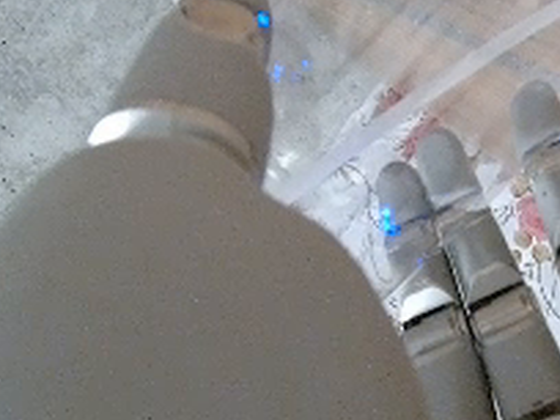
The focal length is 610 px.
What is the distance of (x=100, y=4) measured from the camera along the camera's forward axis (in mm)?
769

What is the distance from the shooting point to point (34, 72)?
780 mm

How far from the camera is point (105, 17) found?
777mm

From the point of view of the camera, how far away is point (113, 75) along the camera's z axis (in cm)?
80.6
